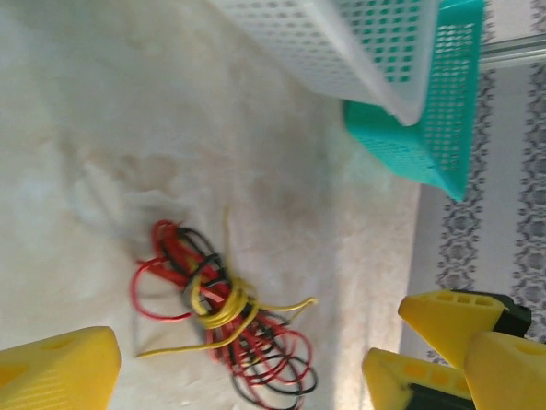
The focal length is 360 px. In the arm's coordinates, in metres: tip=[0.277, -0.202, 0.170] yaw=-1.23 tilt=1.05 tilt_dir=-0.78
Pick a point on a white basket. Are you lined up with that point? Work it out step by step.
White basket: pixel (356, 46)
Spot straight below the gripper: (27, 272)
Gap right in the picture ~ 0.133 m
Gap up in the picture ~ 0.128 m
Picture right, in the arm's axes = (cos(yaw), sin(yaw)) = (cos(-1.23), sin(-1.23)) = (0.334, -0.942)
Picture up, in the arm's axes = (-sin(yaw), cos(yaw)) = (0.942, 0.334)
Move = gap right * picture right + gap up * picture up = 0.133 * (0.334, -0.942) + 0.128 * (0.942, 0.334) = (0.165, -0.083) m
New position = tip + move = (0.277, -0.202) + (0.165, -0.083) = (0.442, -0.285) m
Distance to move = sqrt(0.165**2 + (-0.083)**2) = 0.185 m
Lined up (within 0.02 m)? 0.185 >= 0.02, so no
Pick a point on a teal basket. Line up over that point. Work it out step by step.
Teal basket: pixel (428, 152)
Spot straight below the gripper: (27, 272)
Gap right in the picture ~ 0.312 m
Gap up in the picture ~ 0.080 m
Picture right, in the arm's axes = (cos(yaw), sin(yaw)) = (cos(-1.23), sin(-1.23)) = (0.334, -0.942)
Picture up, in the arm's axes = (-sin(yaw), cos(yaw)) = (0.942, 0.334)
Move = gap right * picture right + gap up * picture up = 0.312 * (0.334, -0.942) + 0.080 * (0.942, 0.334) = (0.180, -0.267) m
New position = tip + move = (0.277, -0.202) + (0.180, -0.267) = (0.457, -0.469) m
Distance to move = sqrt(0.180**2 + (-0.267)**2) = 0.322 m
Lined up before the move (within 0.02 m)? 0.322 >= 0.02, so no
